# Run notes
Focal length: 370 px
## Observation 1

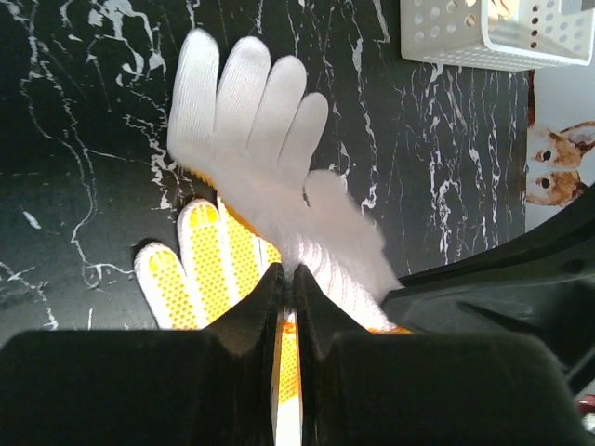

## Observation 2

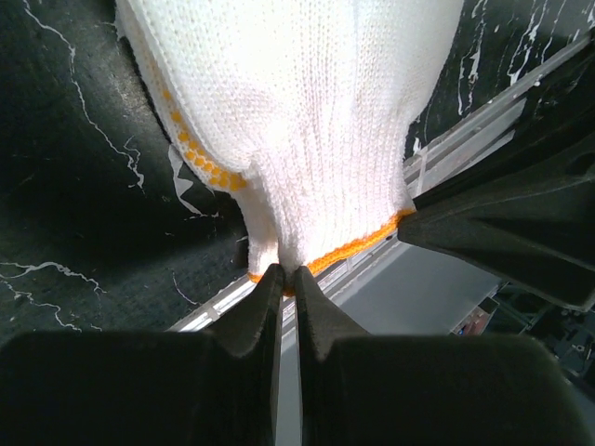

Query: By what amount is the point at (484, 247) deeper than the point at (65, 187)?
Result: 2.2 in.
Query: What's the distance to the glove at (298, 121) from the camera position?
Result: 4.8 in.
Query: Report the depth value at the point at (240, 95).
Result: 4.2 in.
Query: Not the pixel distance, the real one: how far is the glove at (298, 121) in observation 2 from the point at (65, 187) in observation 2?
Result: 2.9 in.
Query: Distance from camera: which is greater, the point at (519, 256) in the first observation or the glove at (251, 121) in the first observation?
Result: The glove at (251, 121) in the first observation.
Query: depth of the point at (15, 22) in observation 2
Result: 3.1 in.
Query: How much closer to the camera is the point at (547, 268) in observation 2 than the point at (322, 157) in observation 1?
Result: 5.7 in.
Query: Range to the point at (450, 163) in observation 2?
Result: 10.5 in.
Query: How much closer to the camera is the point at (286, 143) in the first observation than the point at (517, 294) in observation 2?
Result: 123.4 in.
